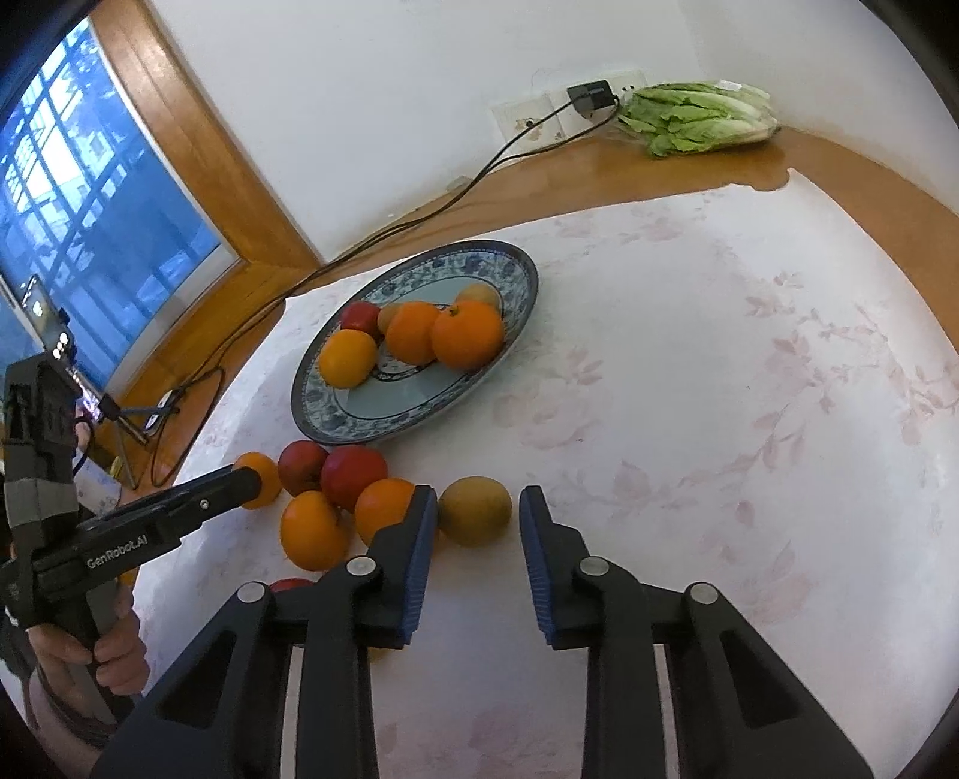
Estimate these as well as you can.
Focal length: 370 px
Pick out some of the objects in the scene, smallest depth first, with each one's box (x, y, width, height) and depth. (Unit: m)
1. orange fruit: [354, 478, 61, 68], 0.129 m
2. orange fruit: [279, 491, 70, 81], 0.137 m
3. orange fruit: [431, 300, 74, 72], 0.164 m
4. orange fruit: [385, 301, 54, 65], 0.185 m
5. blue patterned plate: [291, 240, 247, 205], 0.199 m
6. orange fruit: [318, 329, 60, 60], 0.203 m
7. red apple: [340, 301, 41, 38], 0.230 m
8. white wall socket: [491, 95, 75, 61], 0.414 m

